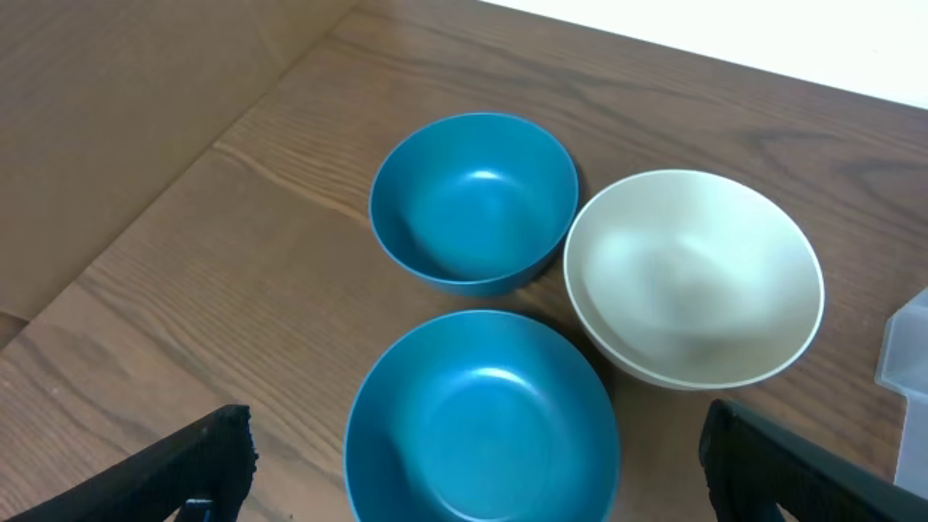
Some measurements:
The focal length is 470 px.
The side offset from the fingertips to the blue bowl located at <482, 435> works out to 1.0 cm to the right.
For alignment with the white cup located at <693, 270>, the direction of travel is right.
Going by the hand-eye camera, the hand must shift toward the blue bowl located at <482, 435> down.
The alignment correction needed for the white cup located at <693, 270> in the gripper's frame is 18.7 cm to the right and 10.5 cm down.
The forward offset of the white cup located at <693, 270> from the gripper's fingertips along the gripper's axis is 27.6 cm.
